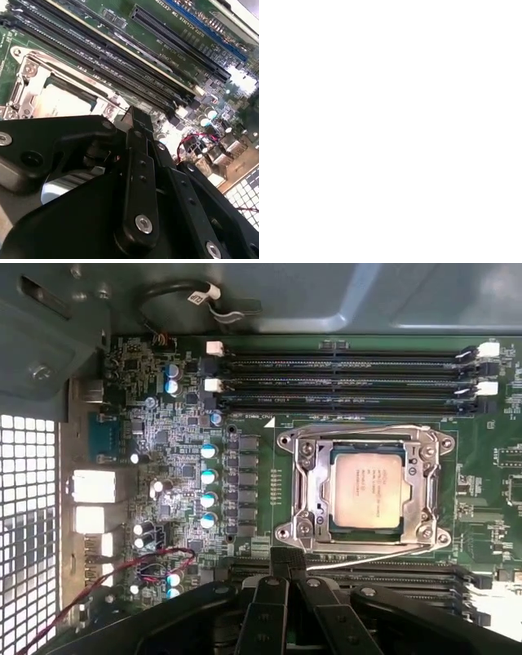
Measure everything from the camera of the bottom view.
Prompt: Is point column 187, row 630 or is the cpu cover at column 314, row 487 the farther one from the camera? Tell me briefly.
Response: The cpu cover at column 314, row 487, it's more distant.

Prompt: How far away from the viewer does the green motherboard at column 261, row 476 sit? Tell me briefly.
Response: Around 7.6 in.

Prompt: Depth estimate for point column 338, row 517, please. Tell me briefly.
Response: The camera is 7.3 in from point column 338, row 517.

Prompt: Can you measure point column 187, row 630 to the cpu cover at column 314, row 487? Tell me briefly.
Response: They're about 4.4 in apart.

Prompt: From the camera, how far is point column 166, row 321? Tell me briefly.
Response: Depth: 6.8 in.

Prompt: How far into the scene is point column 414, row 363, counting from the camera? Tell me briefly.
Response: 7.2 in.

Prompt: Check if point column 390, row 495 is closer to camera than point column 13, row 312.
Response: no

